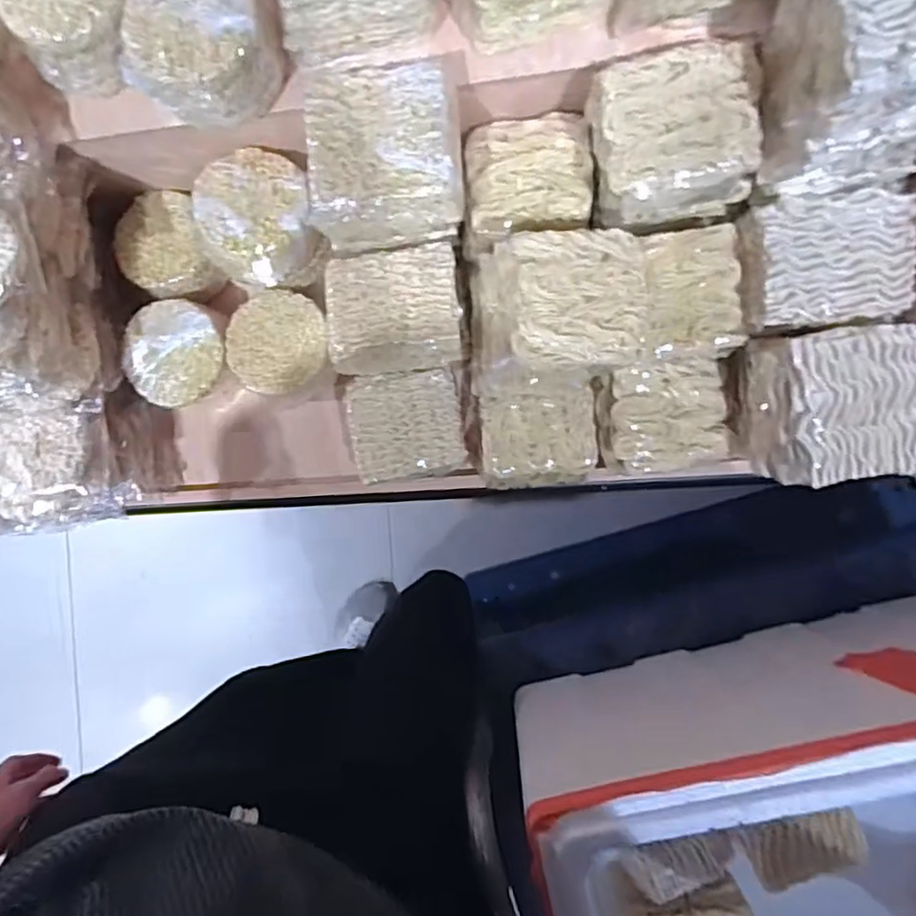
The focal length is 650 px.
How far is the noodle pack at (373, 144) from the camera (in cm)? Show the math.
Edge pixels: (386, 67), (384, 248)
True size ≈ 16.0 cm
Size in the image = sqrt((386 - 384)^2 + (248 - 67)^2) = 181 px
Distance = focal length * true size / size in the image = 650 * 16.0 / 181 = 57.5 cm
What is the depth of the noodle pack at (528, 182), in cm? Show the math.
Edge pixels: (581, 116), (470, 254)
True size ≈ 16.6 cm
Size in the image = sqrt((581 - 470)^2 + (254 - 116)^2) = 177 px
Distance = focal length * true size / size in the image = 650 * 16.6 / 177 = 61.0 cm
